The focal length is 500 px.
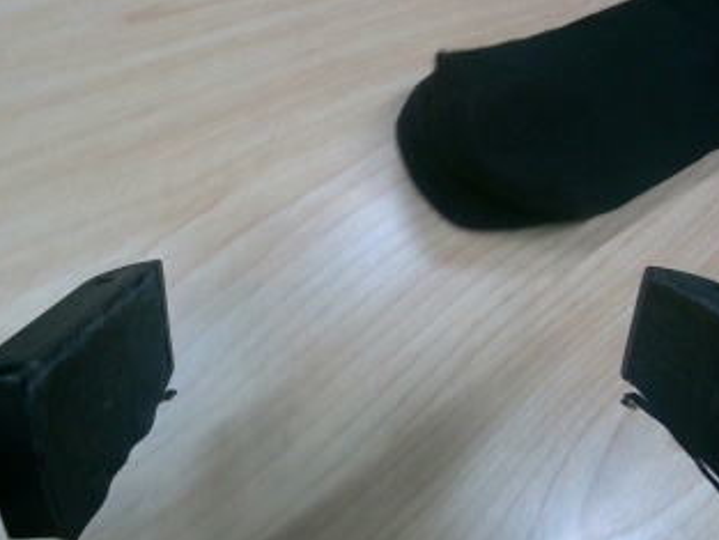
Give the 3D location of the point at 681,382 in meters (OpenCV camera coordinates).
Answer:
(0.052, 0.018, 0.082)

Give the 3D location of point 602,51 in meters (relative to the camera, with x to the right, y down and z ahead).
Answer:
(0.097, -0.087, 0.200)

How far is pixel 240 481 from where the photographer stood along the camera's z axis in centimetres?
11.7

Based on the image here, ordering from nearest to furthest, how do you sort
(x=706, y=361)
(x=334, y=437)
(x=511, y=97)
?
1. (x=706, y=361)
2. (x=334, y=437)
3. (x=511, y=97)

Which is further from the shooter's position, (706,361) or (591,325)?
(591,325)

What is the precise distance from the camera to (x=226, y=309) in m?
0.14

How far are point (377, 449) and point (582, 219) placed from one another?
105 mm

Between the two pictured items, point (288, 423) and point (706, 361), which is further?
point (288, 423)

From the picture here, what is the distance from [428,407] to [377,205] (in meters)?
0.07

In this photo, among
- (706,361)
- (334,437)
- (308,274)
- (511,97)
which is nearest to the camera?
(706,361)

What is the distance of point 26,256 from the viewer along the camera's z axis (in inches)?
5.38

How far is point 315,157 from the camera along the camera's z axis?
16.8cm

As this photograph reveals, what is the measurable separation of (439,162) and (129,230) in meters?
0.10

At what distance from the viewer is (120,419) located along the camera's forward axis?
0.08 metres

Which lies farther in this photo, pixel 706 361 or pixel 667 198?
pixel 667 198

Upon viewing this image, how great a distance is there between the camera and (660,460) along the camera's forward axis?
5.24 inches

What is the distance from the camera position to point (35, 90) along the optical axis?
0.17 meters

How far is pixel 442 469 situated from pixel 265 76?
0.15 m

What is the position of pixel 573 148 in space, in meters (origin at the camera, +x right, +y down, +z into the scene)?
(0.073, -0.041, 0.170)

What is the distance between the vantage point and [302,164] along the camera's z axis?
0.544ft

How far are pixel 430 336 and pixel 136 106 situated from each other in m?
0.12

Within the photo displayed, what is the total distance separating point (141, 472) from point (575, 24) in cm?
23.1

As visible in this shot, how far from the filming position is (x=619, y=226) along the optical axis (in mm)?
171
